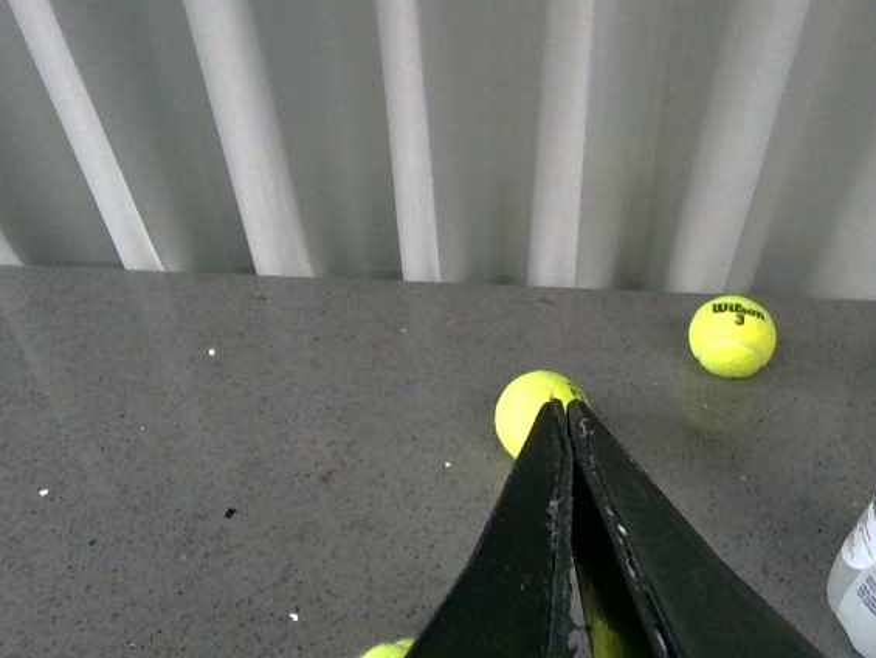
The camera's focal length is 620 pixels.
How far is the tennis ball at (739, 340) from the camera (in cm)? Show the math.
Real size ≈ 6.7 cm
Edge pixels: (693, 317), (771, 356)
Size in the image = √((771 − 693)² + (356 − 317)²) = 87 px
Distance from the camera = focal length × real size ÷ size in the image = 620 × 6.7 ÷ 87 = 47.7 cm
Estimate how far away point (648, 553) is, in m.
0.067
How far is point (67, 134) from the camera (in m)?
0.565
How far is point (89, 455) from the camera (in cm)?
43.7
